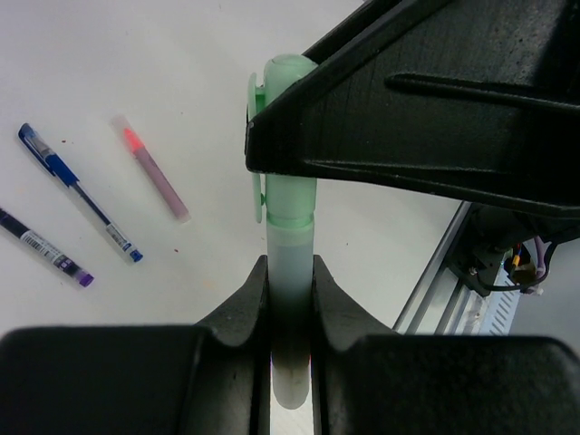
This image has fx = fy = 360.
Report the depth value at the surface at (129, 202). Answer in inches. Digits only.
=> 12.2
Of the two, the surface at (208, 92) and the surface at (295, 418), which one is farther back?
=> surface at (208, 92)
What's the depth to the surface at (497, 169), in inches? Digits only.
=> 3.3
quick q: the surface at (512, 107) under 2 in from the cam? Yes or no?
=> no
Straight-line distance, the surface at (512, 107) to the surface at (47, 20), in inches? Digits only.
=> 17.2
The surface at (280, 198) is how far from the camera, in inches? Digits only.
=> 3.8
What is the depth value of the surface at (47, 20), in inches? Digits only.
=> 13.8
